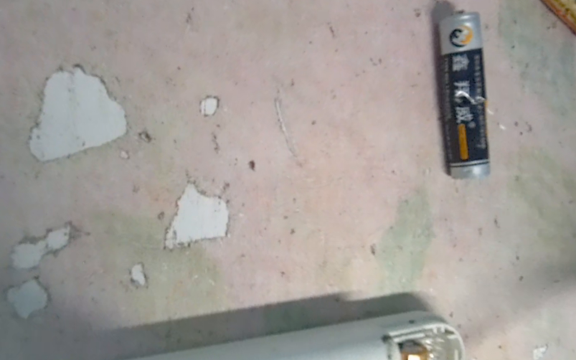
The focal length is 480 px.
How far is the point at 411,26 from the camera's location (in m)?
0.148

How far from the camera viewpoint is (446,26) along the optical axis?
0.489ft

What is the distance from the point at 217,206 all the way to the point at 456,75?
0.077 meters

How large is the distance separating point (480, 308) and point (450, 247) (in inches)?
0.88

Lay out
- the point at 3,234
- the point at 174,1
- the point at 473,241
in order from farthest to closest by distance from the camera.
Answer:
the point at 473,241, the point at 174,1, the point at 3,234

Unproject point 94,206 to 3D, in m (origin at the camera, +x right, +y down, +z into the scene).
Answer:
(-0.043, 0.006, 0.100)

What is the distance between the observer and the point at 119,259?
0.103 metres

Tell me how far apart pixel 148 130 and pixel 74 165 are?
0.059 ft

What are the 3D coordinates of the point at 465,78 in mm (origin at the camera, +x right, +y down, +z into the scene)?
(46, -25, 148)

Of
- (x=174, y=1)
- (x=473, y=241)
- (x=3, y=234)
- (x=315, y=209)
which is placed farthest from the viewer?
(x=473, y=241)

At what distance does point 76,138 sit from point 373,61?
0.083m

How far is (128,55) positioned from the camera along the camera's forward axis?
0.104 metres

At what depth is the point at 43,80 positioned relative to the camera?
0.308 feet

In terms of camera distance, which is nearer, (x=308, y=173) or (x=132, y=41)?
(x=132, y=41)

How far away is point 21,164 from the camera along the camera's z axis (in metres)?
0.091

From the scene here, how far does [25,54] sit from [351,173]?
8.7 cm

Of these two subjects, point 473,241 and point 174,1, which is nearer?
point 174,1

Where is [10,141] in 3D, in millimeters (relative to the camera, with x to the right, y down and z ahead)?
(-58, -7, 90)

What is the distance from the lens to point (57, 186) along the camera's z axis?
0.313ft

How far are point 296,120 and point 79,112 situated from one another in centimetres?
5.5

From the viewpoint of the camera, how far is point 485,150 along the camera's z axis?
15.0 centimetres

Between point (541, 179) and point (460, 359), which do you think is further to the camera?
point (541, 179)

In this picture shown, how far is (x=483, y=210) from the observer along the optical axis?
6.49 inches
